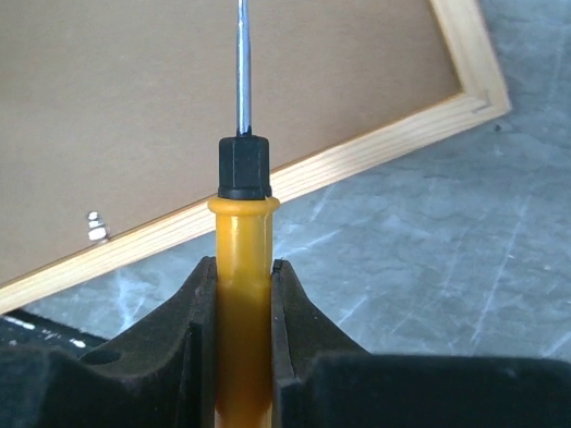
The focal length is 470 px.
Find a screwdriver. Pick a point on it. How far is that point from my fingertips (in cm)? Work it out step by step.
Where the fingertips would meet: at (248, 267), depth ≈ 14.9 cm
Screwdriver: at (243, 205), depth ≈ 12.0 cm
Forward = object depth − fingertip depth = 12.0 − 14.9 = -2.9 cm
Right of the fingertips ≈ 0.0 cm
Down from the fingertips ≈ -1.9 cm
Straight-line distance = √(forward² + right² + down²) = √((-2.9)² + 0.0² + (-1.9)²) = 3.5 cm
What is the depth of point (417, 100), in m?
0.201
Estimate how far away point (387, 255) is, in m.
0.240
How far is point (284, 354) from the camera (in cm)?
7.5
